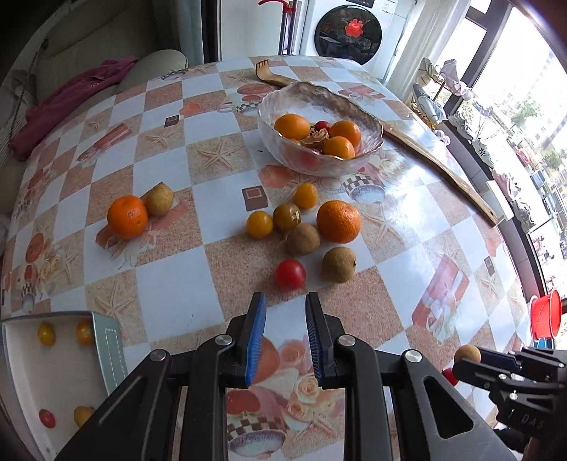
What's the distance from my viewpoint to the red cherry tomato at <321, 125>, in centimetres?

21.6 cm

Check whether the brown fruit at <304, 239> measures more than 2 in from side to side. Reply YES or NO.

NO

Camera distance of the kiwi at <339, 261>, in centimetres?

15.2 cm

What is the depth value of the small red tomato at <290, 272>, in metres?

0.151 m

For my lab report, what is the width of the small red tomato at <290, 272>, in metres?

0.021 m

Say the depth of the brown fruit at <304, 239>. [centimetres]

15.8 cm

